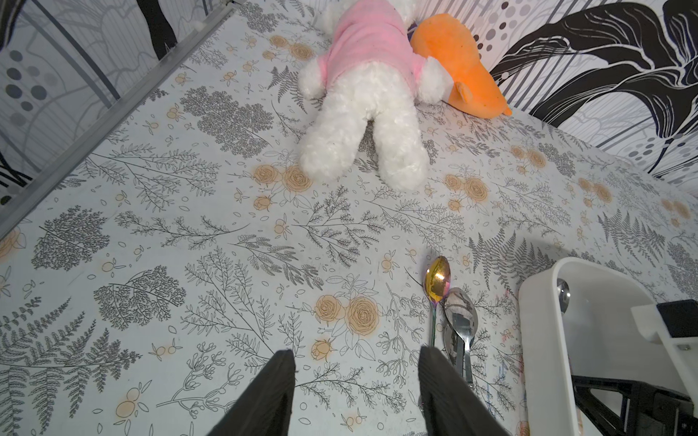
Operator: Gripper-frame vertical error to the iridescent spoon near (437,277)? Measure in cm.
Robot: 10.4 cm down
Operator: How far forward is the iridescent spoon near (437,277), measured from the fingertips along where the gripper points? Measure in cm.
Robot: 17.1 cm
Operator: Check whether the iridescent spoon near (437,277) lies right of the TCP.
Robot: yes
